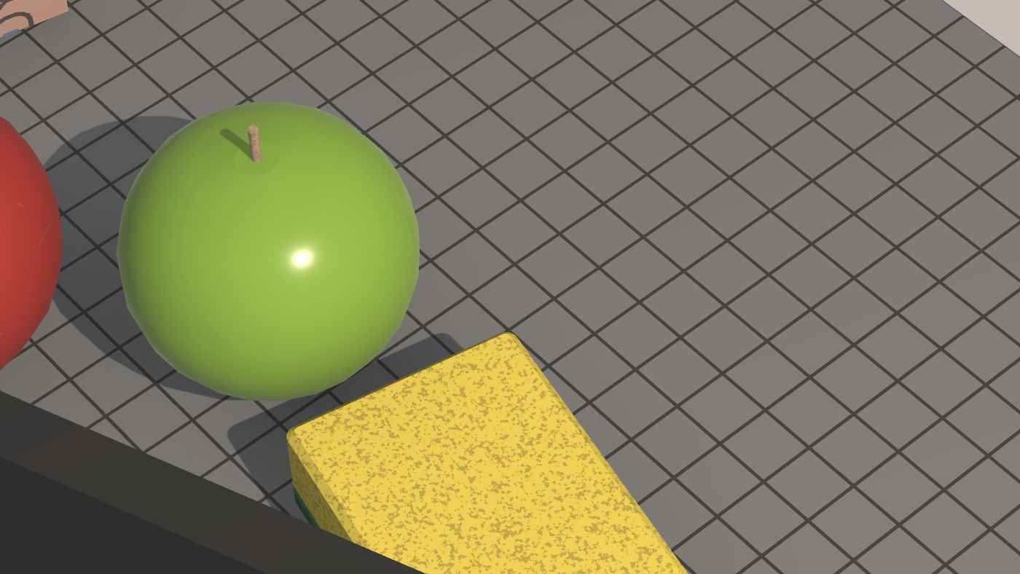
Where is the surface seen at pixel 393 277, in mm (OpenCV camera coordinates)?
(-28, -2, 724)

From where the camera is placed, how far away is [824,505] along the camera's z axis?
0.73 metres

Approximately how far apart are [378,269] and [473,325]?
0.06 metres

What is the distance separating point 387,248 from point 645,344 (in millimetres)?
81

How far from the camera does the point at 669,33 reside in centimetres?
83.3

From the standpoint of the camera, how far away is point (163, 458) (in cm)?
74.5

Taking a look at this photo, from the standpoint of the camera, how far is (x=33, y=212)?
2.384 feet

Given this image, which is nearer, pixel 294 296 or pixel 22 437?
pixel 22 437

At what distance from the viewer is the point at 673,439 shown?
745 millimetres

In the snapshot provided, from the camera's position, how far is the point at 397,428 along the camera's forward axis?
713mm

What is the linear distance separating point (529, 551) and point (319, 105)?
178 mm

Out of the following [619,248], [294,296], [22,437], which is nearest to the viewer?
[22,437]

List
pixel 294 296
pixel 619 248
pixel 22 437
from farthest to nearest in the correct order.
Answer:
1. pixel 619 248
2. pixel 294 296
3. pixel 22 437

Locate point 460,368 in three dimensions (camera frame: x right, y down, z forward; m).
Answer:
(-0.012, 0.020, 0.724)

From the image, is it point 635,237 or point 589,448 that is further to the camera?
point 635,237

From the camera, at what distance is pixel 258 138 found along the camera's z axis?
2.327ft

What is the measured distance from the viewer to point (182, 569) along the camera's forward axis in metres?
0.59

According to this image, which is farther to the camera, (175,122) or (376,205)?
(175,122)

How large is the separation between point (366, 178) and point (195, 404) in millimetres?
79

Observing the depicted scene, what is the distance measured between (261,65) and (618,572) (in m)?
0.21

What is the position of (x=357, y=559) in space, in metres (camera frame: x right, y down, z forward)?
(-0.029, 0.052, 0.580)

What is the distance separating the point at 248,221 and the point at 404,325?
0.08 m

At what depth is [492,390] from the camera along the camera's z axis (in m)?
0.72
